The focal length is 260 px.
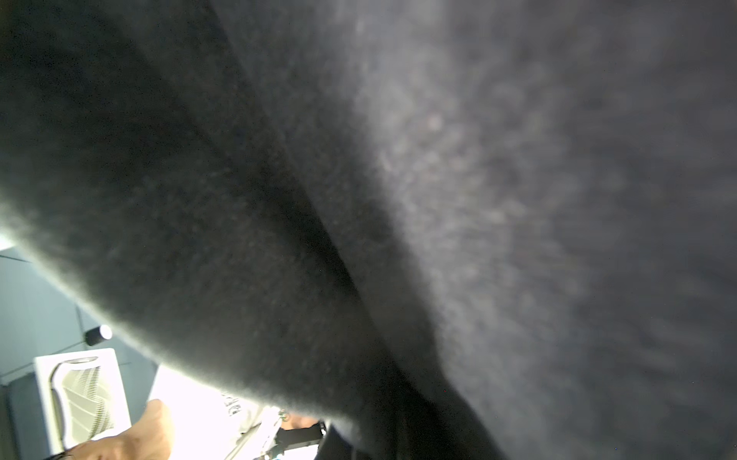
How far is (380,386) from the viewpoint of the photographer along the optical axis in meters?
0.076

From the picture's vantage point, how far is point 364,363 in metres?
0.075

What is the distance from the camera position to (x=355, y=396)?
0.070m
